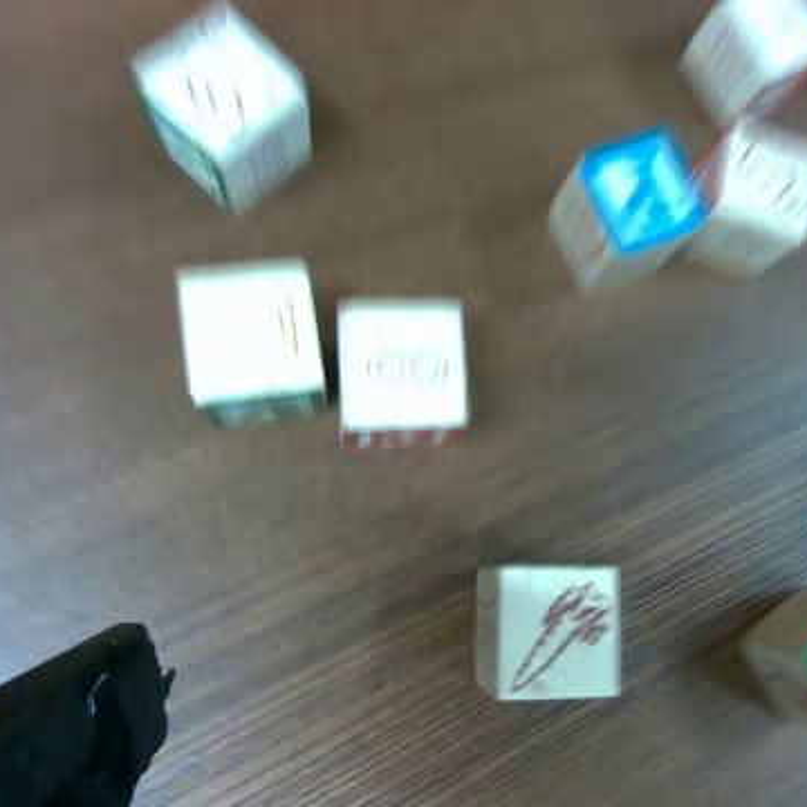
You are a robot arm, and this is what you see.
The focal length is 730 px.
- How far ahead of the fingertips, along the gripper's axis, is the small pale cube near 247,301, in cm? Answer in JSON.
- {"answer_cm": 9.8}
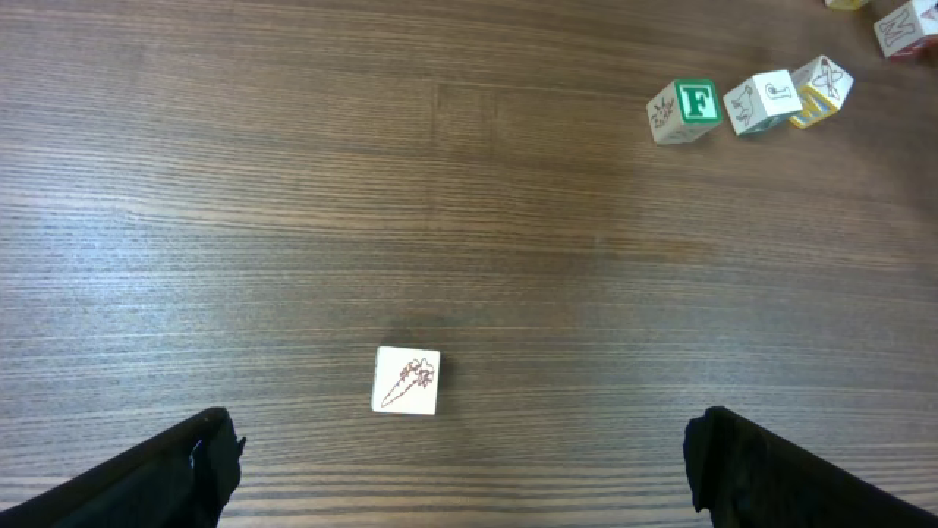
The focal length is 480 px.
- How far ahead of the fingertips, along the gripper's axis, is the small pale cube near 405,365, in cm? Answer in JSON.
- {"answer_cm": 11.0}
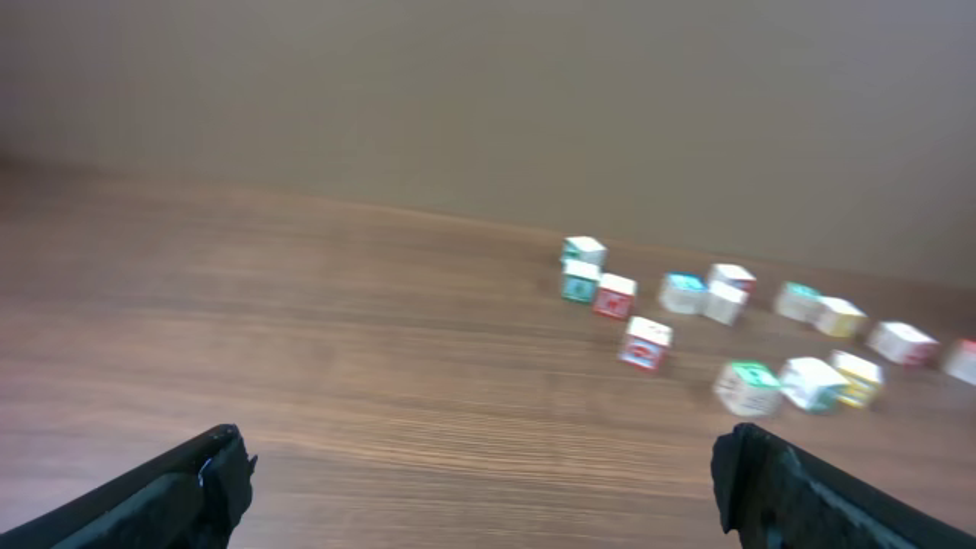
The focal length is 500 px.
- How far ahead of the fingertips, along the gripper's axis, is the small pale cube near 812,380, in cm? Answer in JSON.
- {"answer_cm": 24.1}
